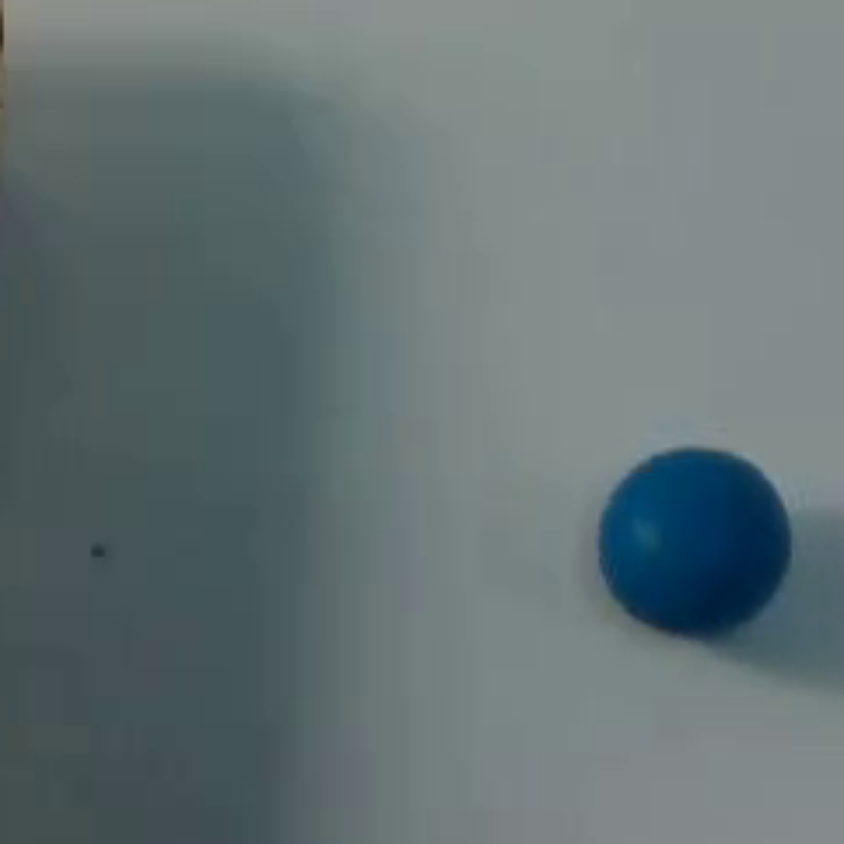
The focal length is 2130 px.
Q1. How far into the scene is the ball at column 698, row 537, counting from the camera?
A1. 47.7 cm.

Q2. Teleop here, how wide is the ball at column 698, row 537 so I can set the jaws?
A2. 4.4 cm.

